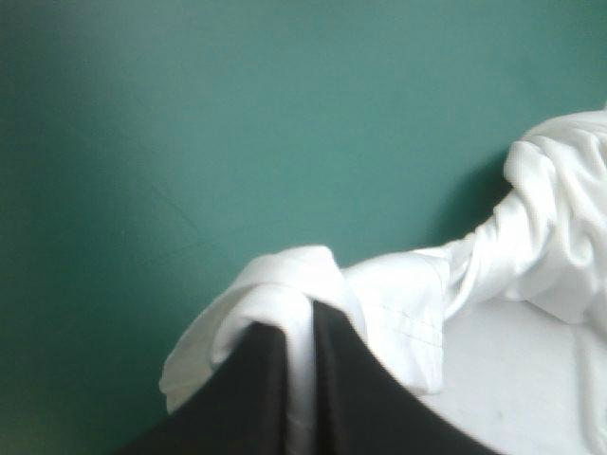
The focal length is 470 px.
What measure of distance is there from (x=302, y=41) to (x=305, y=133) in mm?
83

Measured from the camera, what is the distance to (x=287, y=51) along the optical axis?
0.381m

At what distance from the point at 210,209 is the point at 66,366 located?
129 millimetres

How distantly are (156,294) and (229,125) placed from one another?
13.3cm

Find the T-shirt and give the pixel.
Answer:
[285,285]

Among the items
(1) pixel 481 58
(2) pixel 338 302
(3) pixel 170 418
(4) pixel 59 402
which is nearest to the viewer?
(3) pixel 170 418

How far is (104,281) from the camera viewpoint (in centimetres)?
30.4

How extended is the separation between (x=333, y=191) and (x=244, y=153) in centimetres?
7.2

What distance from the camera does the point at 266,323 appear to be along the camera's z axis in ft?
0.322

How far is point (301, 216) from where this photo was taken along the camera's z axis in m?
0.340

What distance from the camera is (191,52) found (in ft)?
1.199

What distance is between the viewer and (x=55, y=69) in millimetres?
342

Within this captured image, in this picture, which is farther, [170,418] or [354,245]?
[354,245]

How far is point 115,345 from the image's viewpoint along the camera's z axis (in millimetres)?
292

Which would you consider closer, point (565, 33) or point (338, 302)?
point (338, 302)

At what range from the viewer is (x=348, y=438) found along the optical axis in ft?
0.201

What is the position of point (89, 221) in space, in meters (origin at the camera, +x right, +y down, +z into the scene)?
(-0.139, 0.011, 0.314)

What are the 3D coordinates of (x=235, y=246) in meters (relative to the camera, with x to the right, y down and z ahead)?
(-0.044, 0.030, 0.324)
